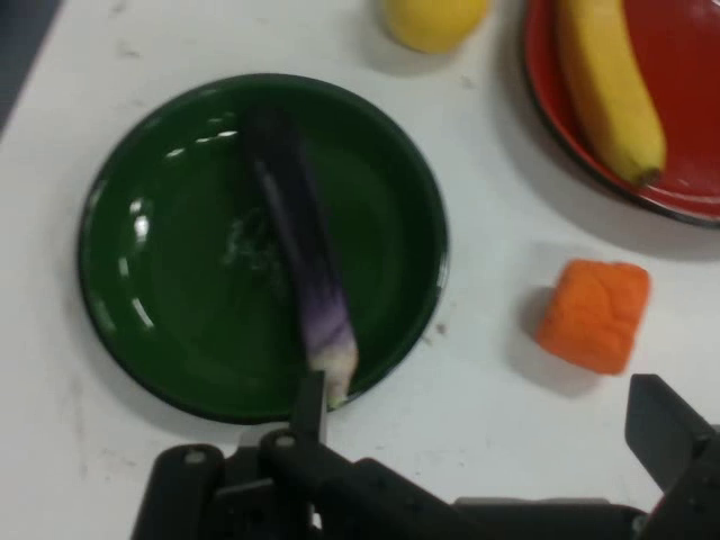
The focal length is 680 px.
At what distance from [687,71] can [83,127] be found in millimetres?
412

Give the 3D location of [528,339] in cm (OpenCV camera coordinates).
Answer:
(10.2, 4.3, 41.7)

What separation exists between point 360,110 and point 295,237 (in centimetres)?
9.9

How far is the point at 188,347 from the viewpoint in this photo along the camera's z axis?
0.410m

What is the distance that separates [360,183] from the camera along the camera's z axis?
44.2cm

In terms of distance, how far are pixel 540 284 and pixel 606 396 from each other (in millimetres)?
77

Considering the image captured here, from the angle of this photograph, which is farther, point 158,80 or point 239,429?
point 158,80

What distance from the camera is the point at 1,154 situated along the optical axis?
1.503ft

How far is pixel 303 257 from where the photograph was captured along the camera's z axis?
398 millimetres

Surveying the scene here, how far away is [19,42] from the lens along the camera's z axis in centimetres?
48.7

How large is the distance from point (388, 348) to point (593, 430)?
12.9 centimetres

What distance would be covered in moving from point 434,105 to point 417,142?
3.1cm

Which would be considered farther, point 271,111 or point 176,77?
point 176,77

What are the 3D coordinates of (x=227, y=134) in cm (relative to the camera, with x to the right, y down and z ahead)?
(-8.8, -8.9, 45.2)

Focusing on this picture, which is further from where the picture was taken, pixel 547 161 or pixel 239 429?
pixel 547 161

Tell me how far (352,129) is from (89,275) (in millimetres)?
185

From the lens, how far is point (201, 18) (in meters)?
0.491

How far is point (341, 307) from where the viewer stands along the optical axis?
0.389 m

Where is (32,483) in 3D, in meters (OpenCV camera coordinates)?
(-0.188, 0.123, 0.394)

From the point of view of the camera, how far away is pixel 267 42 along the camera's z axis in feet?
1.588

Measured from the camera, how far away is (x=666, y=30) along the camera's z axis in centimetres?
47.9
